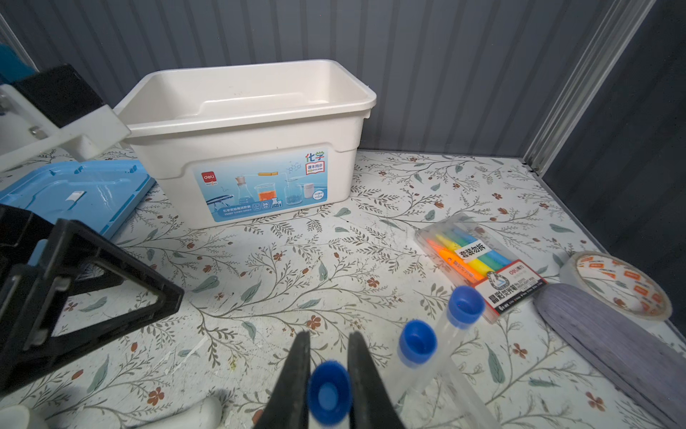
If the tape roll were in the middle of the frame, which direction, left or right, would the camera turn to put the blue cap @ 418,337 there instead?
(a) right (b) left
b

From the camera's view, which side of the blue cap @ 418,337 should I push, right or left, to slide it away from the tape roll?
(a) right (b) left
a

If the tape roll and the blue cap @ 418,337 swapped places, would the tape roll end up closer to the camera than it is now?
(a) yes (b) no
a

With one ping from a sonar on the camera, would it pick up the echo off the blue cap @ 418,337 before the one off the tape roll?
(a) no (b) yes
b

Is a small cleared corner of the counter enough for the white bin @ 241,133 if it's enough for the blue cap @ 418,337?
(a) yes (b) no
b

